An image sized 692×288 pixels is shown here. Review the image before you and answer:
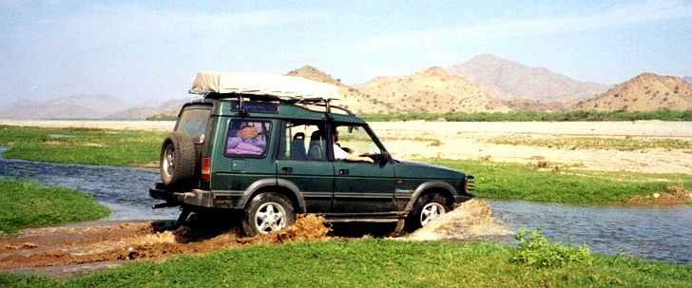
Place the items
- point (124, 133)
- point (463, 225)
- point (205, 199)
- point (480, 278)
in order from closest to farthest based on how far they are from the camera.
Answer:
1. point (480, 278)
2. point (205, 199)
3. point (463, 225)
4. point (124, 133)

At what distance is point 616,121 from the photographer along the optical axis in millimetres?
69062

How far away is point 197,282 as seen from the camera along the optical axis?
830 centimetres

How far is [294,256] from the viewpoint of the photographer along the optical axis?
9.52m

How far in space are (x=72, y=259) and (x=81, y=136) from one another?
50.9 meters

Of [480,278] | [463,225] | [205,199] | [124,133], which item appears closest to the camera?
[480,278]

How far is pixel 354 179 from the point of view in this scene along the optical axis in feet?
38.9

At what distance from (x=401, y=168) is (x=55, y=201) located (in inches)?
349

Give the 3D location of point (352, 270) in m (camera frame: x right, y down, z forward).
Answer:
(0.08, 1.58, 8.94)

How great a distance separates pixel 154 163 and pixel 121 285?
24.8m

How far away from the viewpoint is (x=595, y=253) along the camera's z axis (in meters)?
11.4

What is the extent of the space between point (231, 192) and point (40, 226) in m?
5.50

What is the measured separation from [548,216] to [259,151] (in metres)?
8.39

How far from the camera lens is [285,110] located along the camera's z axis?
1155 centimetres

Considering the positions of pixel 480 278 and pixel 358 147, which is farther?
pixel 358 147

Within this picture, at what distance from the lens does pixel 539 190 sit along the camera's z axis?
68.4 feet

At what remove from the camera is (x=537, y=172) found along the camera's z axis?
2586 centimetres

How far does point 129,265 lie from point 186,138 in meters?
2.41

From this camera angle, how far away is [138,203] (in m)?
18.2

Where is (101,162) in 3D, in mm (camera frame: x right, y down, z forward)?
(-10834, 799, 31688)

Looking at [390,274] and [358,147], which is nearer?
[390,274]

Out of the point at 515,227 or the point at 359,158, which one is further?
the point at 515,227

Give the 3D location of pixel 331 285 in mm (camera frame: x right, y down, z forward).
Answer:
(-169, 1620, 8188)
